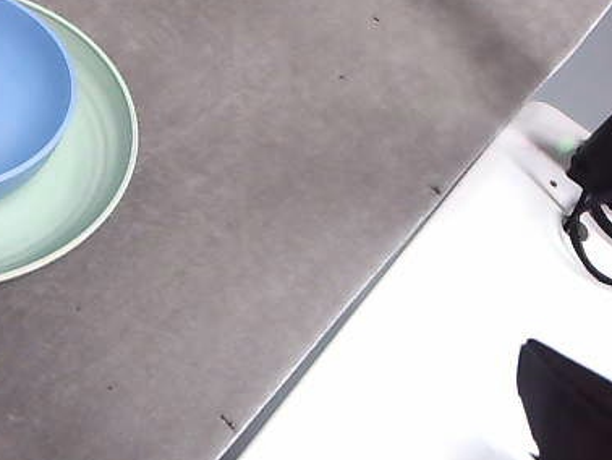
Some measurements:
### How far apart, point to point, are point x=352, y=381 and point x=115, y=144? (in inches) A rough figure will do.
7

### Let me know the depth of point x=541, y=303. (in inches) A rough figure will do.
19

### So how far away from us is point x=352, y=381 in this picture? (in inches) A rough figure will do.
16

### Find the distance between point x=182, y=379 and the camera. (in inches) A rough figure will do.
14

